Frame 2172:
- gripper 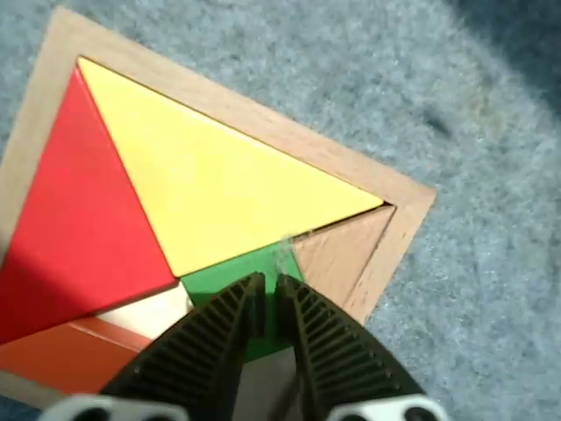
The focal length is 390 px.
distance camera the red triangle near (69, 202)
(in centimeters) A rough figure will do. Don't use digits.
twelve centimetres
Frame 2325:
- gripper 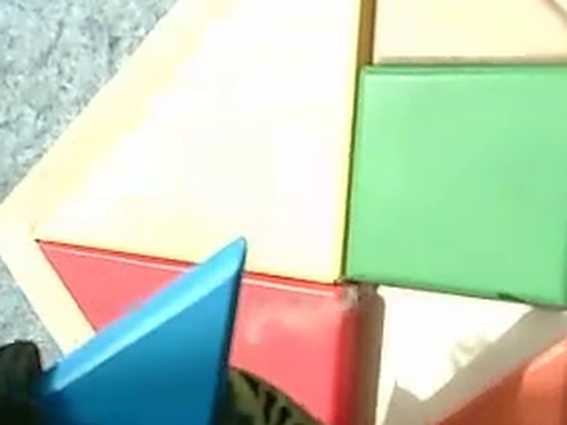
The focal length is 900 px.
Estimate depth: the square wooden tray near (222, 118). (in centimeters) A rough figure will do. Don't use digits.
sixteen centimetres
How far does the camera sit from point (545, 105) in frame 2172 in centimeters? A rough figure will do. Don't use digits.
thirteen centimetres
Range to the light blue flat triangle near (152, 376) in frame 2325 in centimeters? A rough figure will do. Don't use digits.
eleven centimetres
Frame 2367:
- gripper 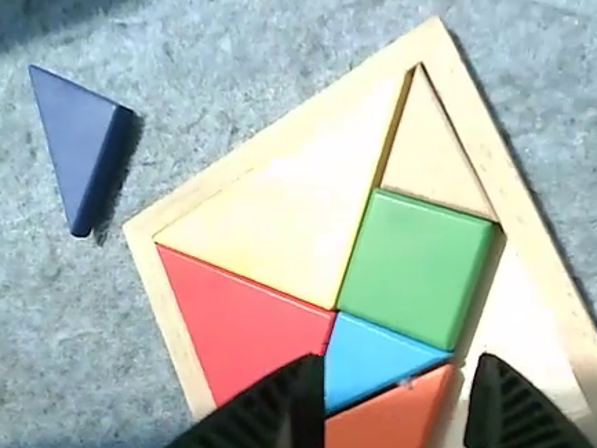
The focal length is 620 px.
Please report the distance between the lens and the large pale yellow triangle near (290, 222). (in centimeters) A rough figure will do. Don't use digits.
nineteen centimetres
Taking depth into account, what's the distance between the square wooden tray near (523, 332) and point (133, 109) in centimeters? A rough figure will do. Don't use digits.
fifteen centimetres
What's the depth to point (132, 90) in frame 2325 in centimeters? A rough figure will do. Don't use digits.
seventeen centimetres
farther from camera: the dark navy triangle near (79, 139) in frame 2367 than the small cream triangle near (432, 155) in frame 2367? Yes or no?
yes
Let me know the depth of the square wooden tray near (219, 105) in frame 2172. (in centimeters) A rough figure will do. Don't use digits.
eleven centimetres
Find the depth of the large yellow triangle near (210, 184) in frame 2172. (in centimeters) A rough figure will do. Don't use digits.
twelve centimetres
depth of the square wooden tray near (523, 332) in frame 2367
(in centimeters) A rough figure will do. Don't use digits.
sixteen centimetres
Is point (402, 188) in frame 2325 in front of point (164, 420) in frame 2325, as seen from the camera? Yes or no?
no
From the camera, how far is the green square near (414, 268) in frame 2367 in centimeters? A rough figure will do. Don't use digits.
seventeen centimetres
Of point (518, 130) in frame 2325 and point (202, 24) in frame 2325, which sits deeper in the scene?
point (202, 24) in frame 2325
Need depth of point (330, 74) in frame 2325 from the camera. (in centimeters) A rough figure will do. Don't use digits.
fifteen centimetres
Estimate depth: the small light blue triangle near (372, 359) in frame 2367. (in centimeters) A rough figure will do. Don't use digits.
seventeen centimetres
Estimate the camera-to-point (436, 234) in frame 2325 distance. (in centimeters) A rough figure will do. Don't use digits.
fifteen centimetres
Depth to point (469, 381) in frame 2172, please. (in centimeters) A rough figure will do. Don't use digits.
fourteen centimetres
